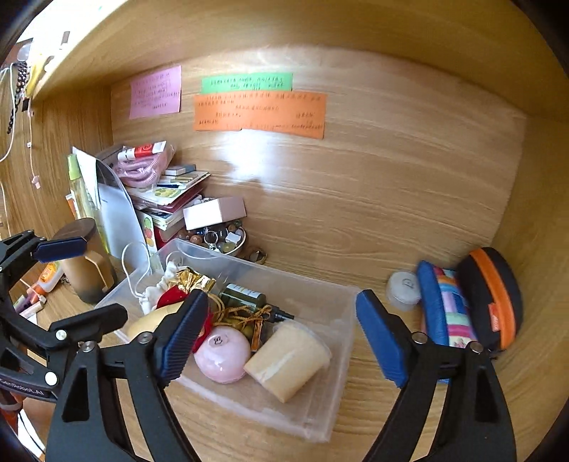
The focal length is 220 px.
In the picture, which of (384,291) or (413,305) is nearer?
(413,305)

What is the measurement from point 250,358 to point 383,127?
1.033 feet

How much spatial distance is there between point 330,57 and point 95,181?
33.2 centimetres

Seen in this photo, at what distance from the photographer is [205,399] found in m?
0.175

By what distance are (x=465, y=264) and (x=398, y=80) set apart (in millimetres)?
272

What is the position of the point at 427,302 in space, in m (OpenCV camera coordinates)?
(0.199, 0.090, 0.242)

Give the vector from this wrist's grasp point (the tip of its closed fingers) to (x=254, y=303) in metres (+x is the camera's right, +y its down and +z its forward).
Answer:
(-0.033, 0.041, 0.117)

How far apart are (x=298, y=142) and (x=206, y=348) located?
27.7 centimetres

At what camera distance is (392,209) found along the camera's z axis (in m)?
0.289

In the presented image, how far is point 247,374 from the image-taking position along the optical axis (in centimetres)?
20.8

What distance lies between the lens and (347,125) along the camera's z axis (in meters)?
0.252

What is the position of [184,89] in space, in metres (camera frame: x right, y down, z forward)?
(-0.159, -0.243, 0.277)

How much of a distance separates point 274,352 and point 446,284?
250 millimetres

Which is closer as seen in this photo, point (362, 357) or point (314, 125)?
point (362, 357)

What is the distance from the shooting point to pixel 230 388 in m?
0.191

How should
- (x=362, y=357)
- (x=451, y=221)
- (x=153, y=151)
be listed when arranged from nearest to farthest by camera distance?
(x=362, y=357)
(x=451, y=221)
(x=153, y=151)

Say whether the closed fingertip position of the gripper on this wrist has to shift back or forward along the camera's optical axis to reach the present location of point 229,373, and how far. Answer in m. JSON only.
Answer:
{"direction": "forward", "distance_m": 0.052}

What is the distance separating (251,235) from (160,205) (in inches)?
6.42

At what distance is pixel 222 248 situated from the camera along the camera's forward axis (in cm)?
31.4

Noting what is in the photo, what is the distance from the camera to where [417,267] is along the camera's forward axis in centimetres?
31.3

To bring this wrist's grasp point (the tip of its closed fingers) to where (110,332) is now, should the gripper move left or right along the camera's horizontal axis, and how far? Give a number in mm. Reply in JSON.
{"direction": "left", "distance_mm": 103}

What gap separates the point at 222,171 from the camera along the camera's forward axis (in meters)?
0.339

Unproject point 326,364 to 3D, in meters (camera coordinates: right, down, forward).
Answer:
(0.042, 0.120, 0.178)

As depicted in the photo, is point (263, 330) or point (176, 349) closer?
point (176, 349)

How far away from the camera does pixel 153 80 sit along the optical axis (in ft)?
0.902

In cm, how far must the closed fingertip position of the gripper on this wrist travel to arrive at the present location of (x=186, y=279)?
12.4

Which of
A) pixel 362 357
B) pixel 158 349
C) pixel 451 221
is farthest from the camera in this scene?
pixel 451 221
